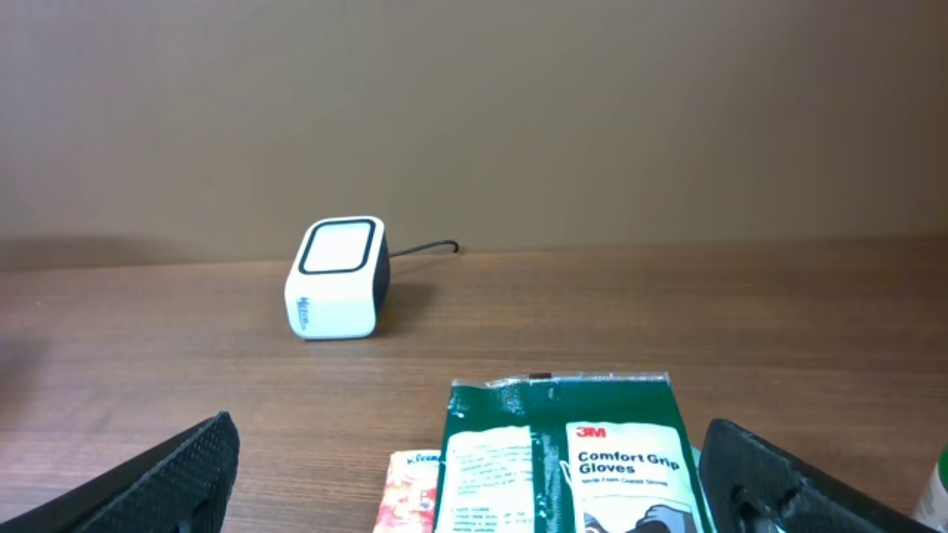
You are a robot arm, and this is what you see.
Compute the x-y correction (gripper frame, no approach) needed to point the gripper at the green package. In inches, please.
right 2.0; down 4.9
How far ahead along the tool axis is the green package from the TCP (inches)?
4.5
